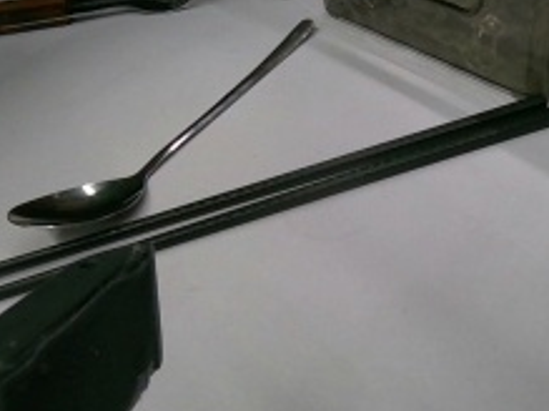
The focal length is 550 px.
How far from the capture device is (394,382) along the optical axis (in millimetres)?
150

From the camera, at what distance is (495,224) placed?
0.595 ft

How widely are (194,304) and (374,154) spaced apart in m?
0.090

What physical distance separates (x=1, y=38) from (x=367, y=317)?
1.053 feet

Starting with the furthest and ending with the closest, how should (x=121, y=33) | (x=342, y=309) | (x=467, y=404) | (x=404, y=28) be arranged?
(x=121, y=33) > (x=404, y=28) > (x=342, y=309) > (x=467, y=404)

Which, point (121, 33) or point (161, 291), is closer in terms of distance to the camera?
point (161, 291)

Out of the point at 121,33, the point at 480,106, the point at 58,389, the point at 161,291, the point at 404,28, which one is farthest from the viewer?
the point at 121,33

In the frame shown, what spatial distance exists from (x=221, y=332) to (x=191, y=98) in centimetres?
14.0

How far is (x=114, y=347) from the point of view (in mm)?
78

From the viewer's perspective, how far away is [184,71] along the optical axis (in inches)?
11.88

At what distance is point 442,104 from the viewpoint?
0.234m

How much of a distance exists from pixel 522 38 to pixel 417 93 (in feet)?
0.169

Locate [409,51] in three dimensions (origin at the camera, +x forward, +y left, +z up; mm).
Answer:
(268, -68, 77)

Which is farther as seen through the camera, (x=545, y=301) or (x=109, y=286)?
(x=545, y=301)

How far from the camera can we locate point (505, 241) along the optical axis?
17.5 cm

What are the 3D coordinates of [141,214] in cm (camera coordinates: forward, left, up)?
(22.7, 5.1, -0.4)

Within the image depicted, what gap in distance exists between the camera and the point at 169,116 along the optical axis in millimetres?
273

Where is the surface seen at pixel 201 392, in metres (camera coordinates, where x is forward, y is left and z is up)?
(0.163, 0.021, -0.055)

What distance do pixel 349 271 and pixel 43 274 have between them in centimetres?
11.2

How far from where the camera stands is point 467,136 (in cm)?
21.1

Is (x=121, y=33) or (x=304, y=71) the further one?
(x=121, y=33)

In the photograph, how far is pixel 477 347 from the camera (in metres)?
0.151

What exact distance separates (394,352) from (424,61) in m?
0.158
